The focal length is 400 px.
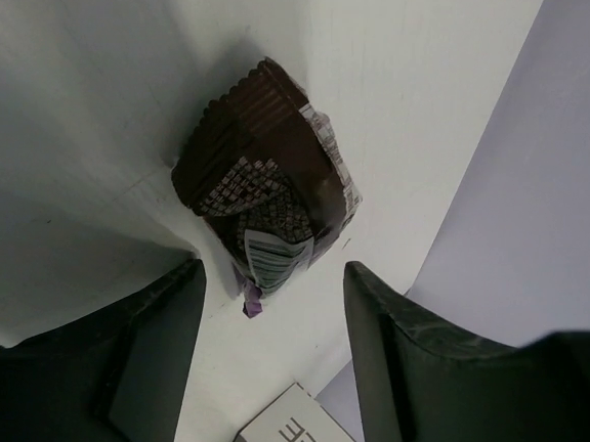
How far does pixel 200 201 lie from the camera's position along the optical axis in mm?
103

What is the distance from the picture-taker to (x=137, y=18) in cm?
7.7

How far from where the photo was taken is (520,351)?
0.134 feet

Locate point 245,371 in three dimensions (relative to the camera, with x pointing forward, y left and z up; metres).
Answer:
(0.297, 0.037, -0.112)

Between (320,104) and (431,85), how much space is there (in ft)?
0.295

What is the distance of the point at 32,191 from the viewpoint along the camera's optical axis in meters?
0.084

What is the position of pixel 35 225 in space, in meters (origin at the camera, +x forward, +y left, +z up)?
(0.090, 0.059, -0.001)

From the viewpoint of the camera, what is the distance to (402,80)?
0.577ft

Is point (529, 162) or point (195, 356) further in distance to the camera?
point (529, 162)

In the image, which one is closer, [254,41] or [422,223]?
[254,41]

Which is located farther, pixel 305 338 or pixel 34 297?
pixel 305 338

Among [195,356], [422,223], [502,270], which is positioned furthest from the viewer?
[502,270]

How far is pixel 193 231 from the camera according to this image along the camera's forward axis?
0.136 meters

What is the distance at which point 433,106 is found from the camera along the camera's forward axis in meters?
0.225

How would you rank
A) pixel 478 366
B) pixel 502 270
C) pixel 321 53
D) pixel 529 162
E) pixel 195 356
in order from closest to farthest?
pixel 478 366, pixel 321 53, pixel 195 356, pixel 529 162, pixel 502 270

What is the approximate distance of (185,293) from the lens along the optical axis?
0.121 m

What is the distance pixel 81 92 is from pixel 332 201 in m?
0.062

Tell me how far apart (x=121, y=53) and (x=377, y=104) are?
11.9 cm

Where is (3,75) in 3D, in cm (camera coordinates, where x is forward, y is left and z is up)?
(6.7, 5.0, 2.5)

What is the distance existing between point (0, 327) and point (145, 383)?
46 millimetres

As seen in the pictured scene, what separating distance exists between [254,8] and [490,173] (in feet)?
1.184

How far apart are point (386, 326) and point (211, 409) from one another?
260 mm

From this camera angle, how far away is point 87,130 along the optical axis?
8.5 centimetres
